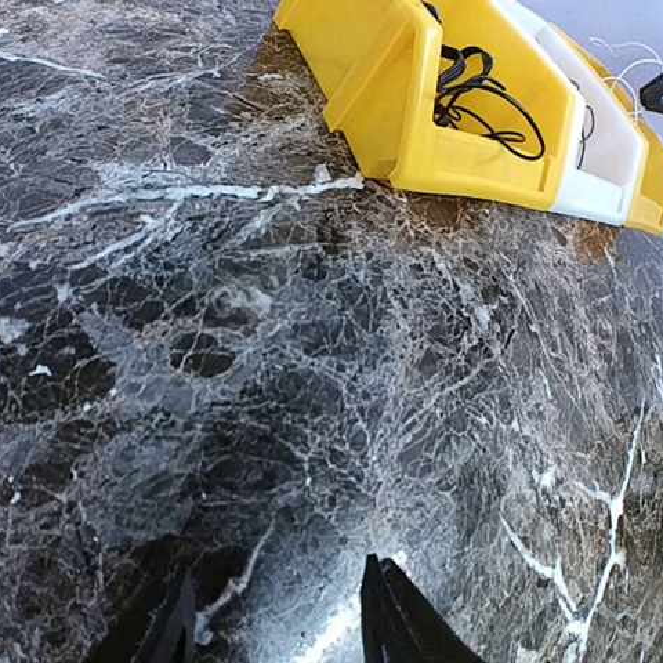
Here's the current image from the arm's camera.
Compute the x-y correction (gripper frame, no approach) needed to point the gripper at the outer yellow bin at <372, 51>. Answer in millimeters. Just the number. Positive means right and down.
41, -125

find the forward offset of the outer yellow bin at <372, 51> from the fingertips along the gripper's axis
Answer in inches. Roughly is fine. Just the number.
6

